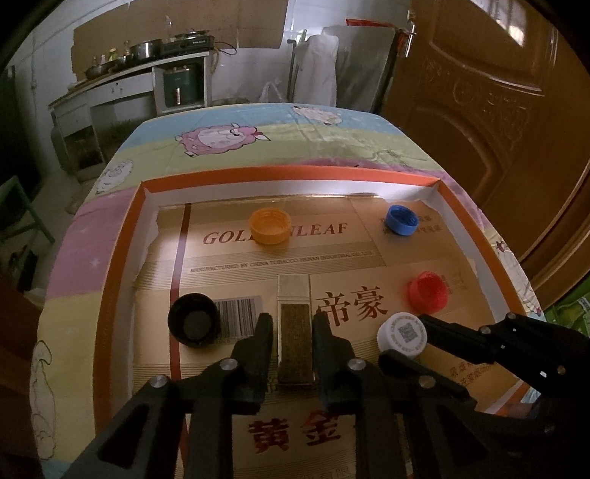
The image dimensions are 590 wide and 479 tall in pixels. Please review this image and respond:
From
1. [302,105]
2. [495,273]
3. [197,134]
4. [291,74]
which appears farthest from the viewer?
[291,74]

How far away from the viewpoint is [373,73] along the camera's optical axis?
0.97 meters

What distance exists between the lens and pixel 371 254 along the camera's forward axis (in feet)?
0.56

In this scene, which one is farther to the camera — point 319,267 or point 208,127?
point 208,127

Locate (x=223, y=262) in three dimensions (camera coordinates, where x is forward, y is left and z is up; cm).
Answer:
(15.3, 4.9, -1.5)

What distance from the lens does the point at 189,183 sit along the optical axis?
0.573ft

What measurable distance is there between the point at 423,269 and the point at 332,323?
3.74 inches

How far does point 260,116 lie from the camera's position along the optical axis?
36.0 centimetres

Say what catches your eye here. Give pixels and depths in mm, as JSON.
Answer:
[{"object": "shallow orange-rimmed tray", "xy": [119, 260], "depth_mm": 118}, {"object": "orange cap", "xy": [270, 225], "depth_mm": 169}, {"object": "black cap", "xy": [194, 320], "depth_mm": 119}, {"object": "cartoon-sheep cloth", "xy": [222, 139], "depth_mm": 289}, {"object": "small gold box", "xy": [294, 324], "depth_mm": 110}]

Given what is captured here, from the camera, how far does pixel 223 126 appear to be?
1.064ft

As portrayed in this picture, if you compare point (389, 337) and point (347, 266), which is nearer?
point (389, 337)

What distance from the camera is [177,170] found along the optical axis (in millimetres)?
231

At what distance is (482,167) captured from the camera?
46.2 centimetres

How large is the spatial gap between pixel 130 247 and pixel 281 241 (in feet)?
0.36

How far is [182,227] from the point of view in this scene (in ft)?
0.56

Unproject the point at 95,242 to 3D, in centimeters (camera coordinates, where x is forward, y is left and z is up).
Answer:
(15.1, 17.8, 0.2)

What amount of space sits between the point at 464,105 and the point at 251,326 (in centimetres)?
78.1

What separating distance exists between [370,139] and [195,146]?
271 mm
